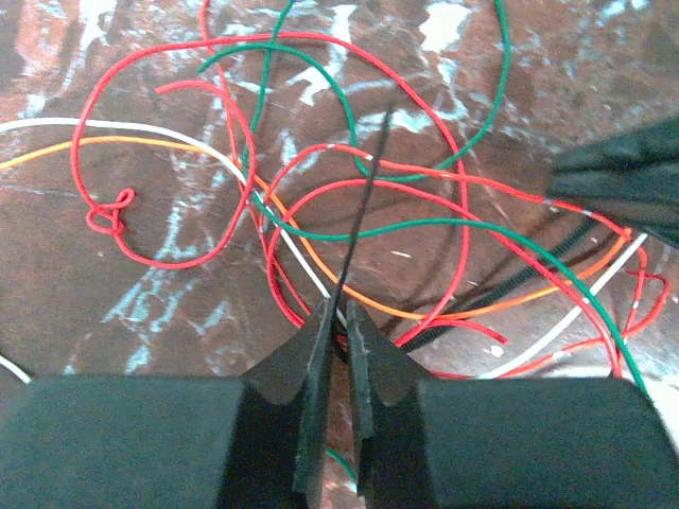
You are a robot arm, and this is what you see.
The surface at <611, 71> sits 14.8 centimeters from the camera.
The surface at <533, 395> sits 3.2 centimeters from the camera.
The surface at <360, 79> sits 15.6 centimeters from the camera.
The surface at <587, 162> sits 10.6 centimeters from the camera.
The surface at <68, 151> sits 16.5 centimeters from the camera.
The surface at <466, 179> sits 15.0 centimeters from the camera.
